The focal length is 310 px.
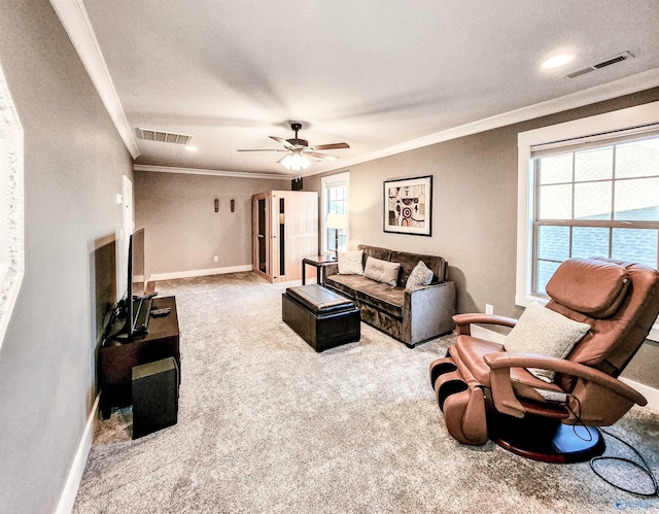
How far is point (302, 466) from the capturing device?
1.77m

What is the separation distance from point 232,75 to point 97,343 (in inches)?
85.4

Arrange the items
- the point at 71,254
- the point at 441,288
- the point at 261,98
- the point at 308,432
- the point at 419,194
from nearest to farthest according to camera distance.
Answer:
the point at 71,254, the point at 308,432, the point at 261,98, the point at 441,288, the point at 419,194

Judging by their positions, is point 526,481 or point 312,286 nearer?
point 526,481

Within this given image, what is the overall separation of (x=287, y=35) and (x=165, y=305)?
2497 millimetres

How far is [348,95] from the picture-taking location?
2703 mm

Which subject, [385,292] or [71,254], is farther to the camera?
[385,292]

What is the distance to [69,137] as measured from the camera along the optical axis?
1674mm

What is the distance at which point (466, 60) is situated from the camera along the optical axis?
2.10m

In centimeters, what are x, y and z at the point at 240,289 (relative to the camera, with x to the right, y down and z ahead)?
(-166, 61, 580)

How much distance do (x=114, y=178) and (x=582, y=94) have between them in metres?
4.39

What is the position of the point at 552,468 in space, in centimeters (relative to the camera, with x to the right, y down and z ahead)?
(126, 120, 177)

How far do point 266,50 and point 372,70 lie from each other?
758 mm

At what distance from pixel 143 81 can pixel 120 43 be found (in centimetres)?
55

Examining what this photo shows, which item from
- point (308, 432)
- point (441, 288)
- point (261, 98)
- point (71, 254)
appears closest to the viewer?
point (71, 254)

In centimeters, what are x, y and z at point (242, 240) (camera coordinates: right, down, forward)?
(-207, -39, 743)

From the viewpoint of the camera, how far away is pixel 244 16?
166 centimetres

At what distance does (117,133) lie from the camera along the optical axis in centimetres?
348

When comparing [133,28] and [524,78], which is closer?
[133,28]

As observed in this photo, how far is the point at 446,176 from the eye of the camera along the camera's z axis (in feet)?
12.9

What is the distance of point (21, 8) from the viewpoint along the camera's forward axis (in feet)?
3.76

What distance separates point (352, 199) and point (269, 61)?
371 centimetres

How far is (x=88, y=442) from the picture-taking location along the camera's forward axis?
1.85 meters
